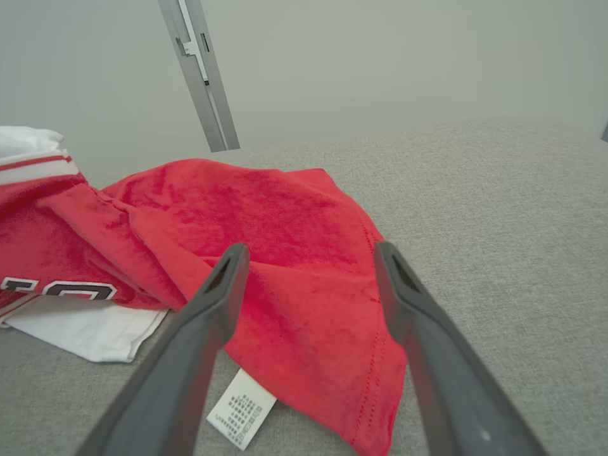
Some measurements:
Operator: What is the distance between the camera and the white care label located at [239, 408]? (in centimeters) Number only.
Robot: 16.8
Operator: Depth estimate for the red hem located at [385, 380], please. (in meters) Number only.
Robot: 0.153
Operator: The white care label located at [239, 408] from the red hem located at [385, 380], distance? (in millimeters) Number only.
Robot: 80
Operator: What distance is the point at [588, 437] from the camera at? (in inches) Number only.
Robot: 5.5
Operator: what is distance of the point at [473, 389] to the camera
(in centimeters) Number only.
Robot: 6.0
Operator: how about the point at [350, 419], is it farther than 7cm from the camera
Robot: Yes.
